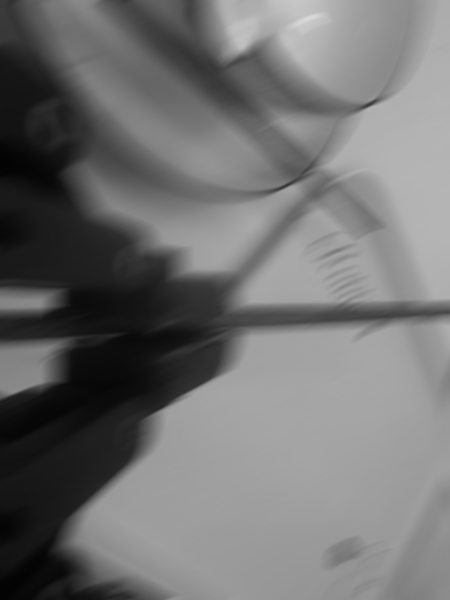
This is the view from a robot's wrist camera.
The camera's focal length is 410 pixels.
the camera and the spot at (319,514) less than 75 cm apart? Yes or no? Yes
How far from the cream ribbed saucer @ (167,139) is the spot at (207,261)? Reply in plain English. ~6.5 cm
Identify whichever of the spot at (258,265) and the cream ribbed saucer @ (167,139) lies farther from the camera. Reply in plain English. Probably the spot at (258,265).
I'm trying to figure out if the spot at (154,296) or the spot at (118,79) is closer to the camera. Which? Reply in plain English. The spot at (154,296) sits closer.
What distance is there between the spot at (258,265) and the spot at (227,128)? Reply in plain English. I'd say 7.4 cm.
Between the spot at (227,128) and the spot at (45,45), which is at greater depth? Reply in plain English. The spot at (227,128) lies farther out.
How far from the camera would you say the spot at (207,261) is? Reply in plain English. The camera is 21.6 cm from the spot at (207,261).
